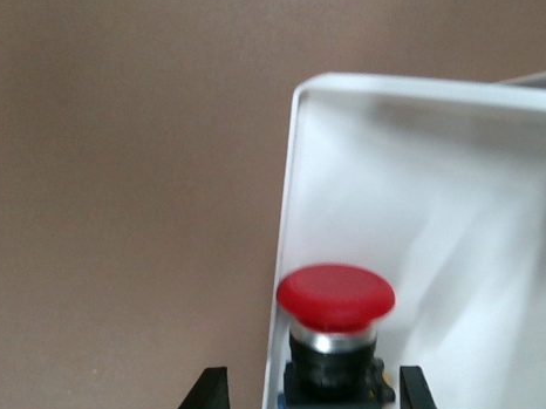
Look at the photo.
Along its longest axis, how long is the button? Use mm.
36 mm
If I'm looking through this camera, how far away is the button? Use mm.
132 mm
